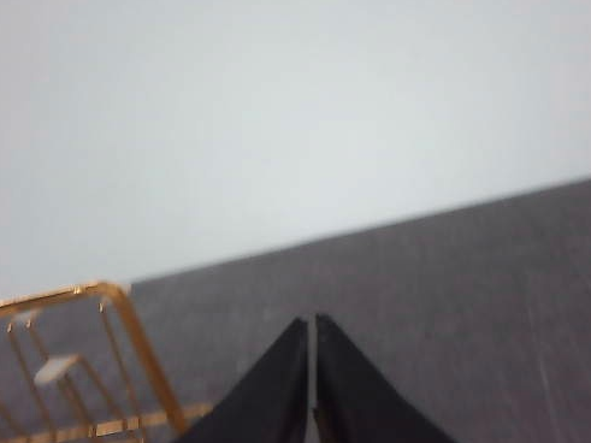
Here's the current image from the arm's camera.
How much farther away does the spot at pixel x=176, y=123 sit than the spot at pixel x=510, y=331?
around 0.267 m
